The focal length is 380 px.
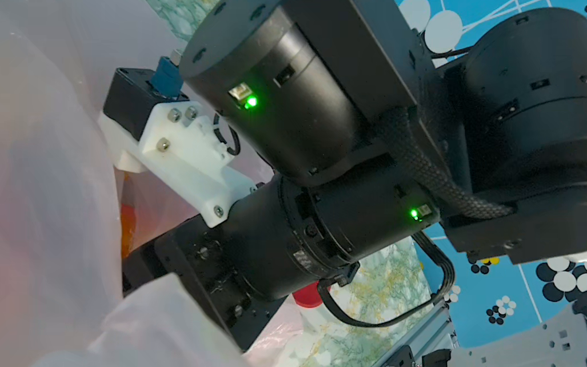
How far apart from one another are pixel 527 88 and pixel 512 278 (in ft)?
2.46

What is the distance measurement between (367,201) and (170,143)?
99 mm

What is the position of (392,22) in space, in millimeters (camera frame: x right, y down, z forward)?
(32, -46, 122)

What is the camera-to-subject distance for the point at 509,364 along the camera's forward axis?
37.4 cm

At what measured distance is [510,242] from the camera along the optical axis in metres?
0.12

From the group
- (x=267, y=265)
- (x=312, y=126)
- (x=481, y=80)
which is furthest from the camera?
(x=267, y=265)

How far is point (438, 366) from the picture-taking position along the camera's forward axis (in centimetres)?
48.2

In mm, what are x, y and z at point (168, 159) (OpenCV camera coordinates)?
(-58, -10, 190)

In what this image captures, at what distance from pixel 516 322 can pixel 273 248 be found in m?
0.77

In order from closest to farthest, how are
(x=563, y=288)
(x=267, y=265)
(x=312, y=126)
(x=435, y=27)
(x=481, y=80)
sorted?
(x=312, y=126) → (x=481, y=80) → (x=267, y=265) → (x=563, y=288) → (x=435, y=27)

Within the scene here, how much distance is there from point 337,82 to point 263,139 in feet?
0.10

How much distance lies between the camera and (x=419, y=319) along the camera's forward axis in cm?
72.8

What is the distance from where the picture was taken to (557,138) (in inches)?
4.32

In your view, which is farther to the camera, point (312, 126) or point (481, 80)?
point (481, 80)

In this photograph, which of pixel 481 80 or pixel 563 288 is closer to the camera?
pixel 481 80

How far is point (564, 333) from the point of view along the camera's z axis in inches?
12.87

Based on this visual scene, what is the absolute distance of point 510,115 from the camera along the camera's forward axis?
12.6cm

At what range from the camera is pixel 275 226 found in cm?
17.4

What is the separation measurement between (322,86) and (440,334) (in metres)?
0.80

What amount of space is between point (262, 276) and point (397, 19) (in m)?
0.12

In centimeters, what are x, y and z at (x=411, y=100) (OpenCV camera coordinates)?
(3.6, -2.3, 11.5)

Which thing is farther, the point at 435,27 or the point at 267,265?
the point at 435,27

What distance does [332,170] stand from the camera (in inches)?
5.44
